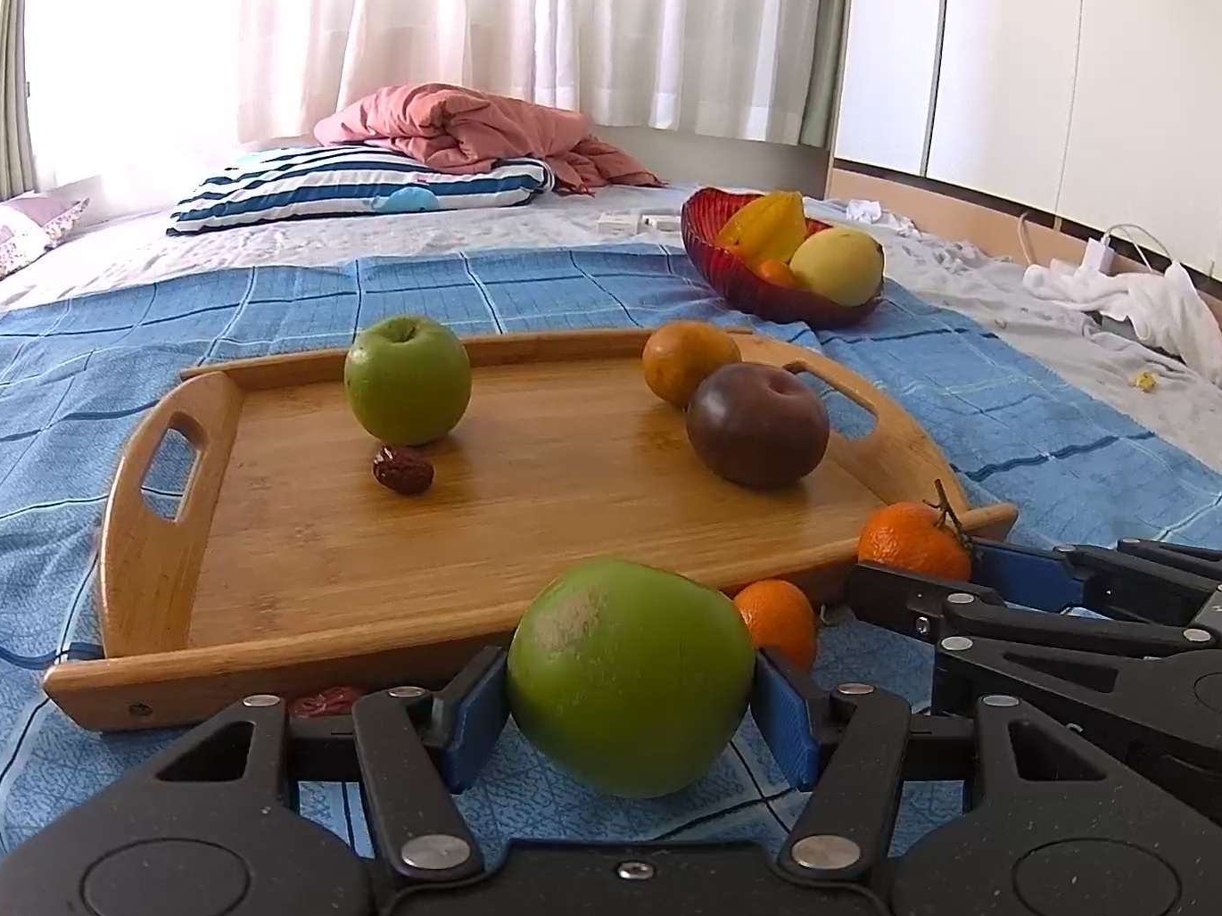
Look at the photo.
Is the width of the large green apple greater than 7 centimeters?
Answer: no
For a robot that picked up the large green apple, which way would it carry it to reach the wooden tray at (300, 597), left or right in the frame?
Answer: left
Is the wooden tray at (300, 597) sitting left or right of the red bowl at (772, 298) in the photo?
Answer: left
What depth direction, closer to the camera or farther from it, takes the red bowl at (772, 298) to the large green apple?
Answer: closer
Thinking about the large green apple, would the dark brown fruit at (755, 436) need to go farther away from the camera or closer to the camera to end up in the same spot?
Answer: closer
